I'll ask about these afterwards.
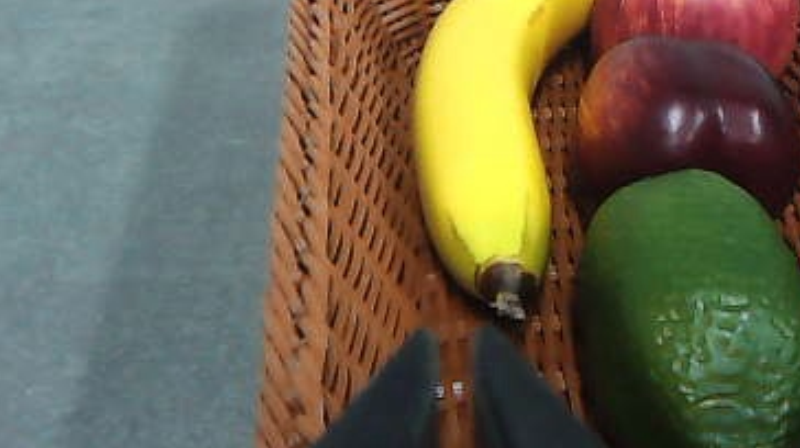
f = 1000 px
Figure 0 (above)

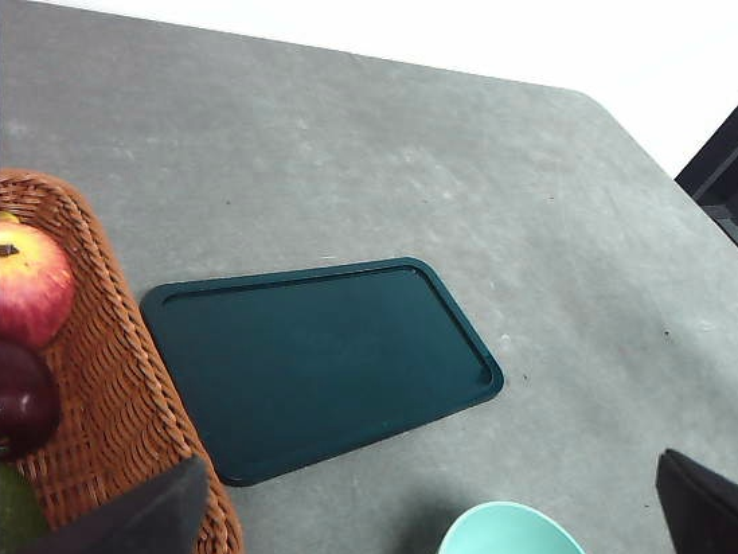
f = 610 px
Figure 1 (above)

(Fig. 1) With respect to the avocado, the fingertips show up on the right side of the frame.
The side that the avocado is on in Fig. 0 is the right.
